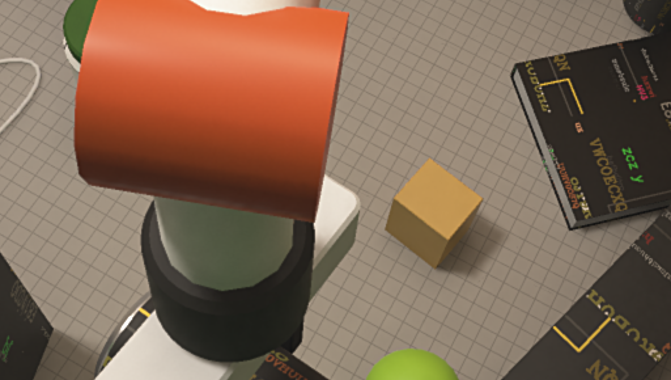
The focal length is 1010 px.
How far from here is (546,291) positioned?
736mm

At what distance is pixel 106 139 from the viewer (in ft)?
0.767

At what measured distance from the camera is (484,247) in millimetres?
747

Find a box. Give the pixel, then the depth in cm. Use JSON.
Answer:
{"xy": [625, 324], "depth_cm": 66.1}

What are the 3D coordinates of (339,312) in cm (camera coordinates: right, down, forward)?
(0.3, 8.7, 72.0)

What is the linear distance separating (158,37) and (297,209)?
0.052m

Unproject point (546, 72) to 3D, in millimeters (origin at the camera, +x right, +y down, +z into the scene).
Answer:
(165, -92, 787)

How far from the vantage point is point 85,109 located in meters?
0.231

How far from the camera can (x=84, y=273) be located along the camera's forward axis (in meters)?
0.721

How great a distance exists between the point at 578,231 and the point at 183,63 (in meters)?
0.573

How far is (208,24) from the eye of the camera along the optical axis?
0.766 feet

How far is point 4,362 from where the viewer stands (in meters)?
0.620

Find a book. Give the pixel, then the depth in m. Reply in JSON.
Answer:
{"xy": [659, 121], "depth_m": 0.775}

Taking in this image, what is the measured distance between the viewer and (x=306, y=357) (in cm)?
70.6
